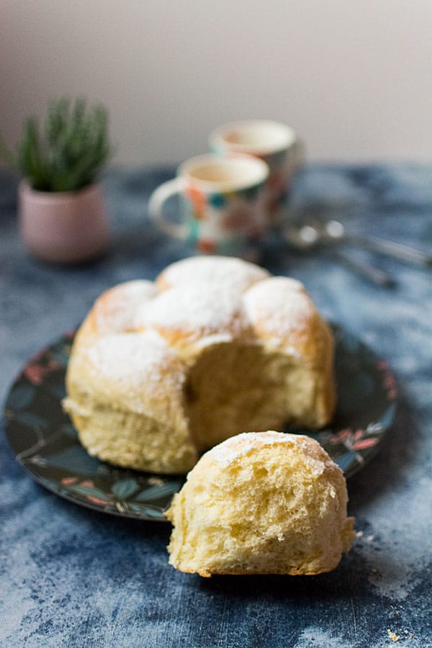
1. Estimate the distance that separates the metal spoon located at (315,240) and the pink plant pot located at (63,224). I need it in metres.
0.242 m
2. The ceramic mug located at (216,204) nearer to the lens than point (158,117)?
yes
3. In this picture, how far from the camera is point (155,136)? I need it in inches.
50.3 in
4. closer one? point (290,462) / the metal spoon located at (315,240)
point (290,462)
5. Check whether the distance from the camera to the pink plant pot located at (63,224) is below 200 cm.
yes
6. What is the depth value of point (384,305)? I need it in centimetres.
100.8 cm
